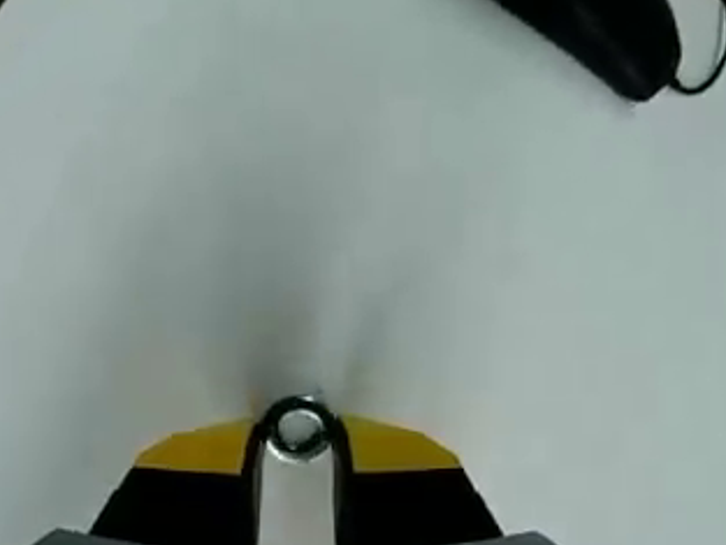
Estimate how far from the lens the point at column 618, row 260 is.
15.2 cm
Estimate how far from the lens the point at column 673, row 19 is.
14.2 cm
Estimate how far from the lens the point at column 339, row 172 is.
13.6 cm
Estimate how far from the lens the point at column 372, row 469 is.
9.3 cm
